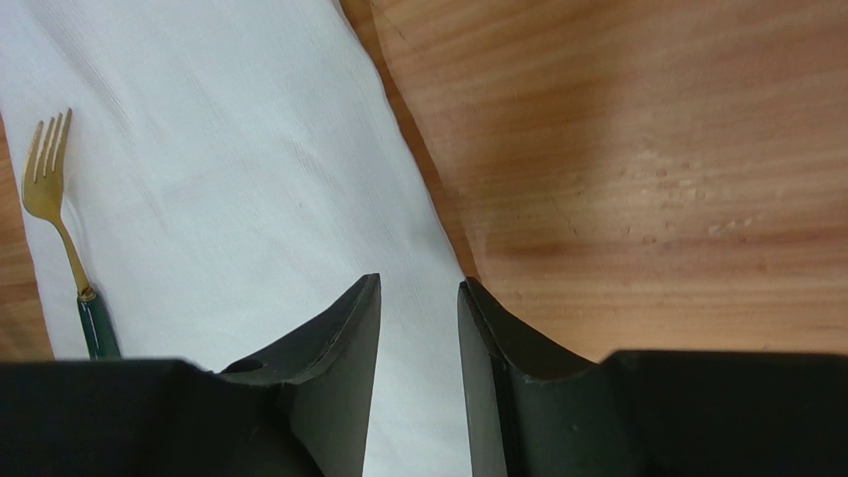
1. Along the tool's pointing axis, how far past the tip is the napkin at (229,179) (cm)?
5.4 centimeters along the approach axis.
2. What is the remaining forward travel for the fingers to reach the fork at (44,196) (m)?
That'd be 0.075 meters.
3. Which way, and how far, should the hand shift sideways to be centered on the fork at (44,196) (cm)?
Something like 19.6 centimeters to the left.
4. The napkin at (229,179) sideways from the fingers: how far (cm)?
Around 8.1 centimeters to the left.
